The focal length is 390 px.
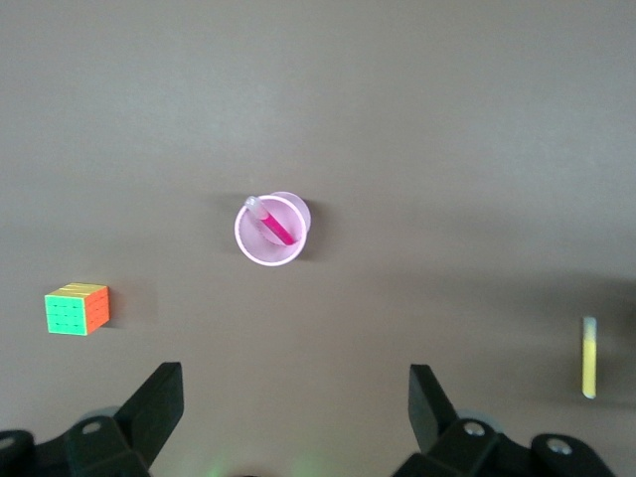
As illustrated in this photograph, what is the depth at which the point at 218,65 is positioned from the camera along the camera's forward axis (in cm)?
53.9

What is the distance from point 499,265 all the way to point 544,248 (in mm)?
68

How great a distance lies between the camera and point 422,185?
55.4cm

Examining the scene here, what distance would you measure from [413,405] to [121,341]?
0.623 metres

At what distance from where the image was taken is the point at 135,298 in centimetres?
62.0

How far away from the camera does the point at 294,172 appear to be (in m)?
0.563

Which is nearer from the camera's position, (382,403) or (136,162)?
(136,162)

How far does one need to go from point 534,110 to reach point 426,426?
1.748ft

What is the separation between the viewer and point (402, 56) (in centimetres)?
52.1

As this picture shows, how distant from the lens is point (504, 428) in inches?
24.55

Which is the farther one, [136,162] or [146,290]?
[146,290]

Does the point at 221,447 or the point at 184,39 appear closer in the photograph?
the point at 184,39

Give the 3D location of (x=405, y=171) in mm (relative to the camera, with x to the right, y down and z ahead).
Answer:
(122, -102, 552)

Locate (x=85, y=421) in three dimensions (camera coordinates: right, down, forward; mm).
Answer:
(-65, 49, 105)

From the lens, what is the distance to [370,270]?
0.585 m

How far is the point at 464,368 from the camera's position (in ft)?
1.992

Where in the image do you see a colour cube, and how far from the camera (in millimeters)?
[77,310], 569 millimeters

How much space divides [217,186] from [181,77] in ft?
0.528
